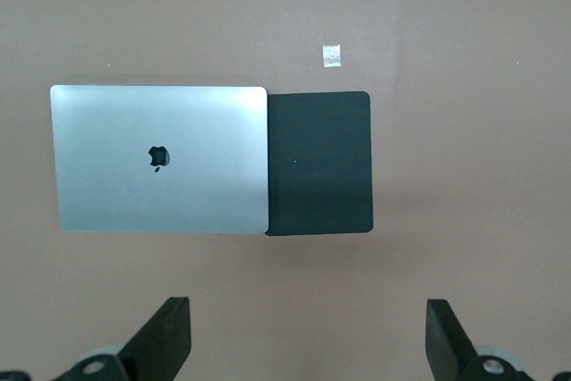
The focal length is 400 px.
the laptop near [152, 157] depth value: 22.2 inches.
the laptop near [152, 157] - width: 8.2 inches.
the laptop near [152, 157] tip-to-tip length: 11.9 inches.
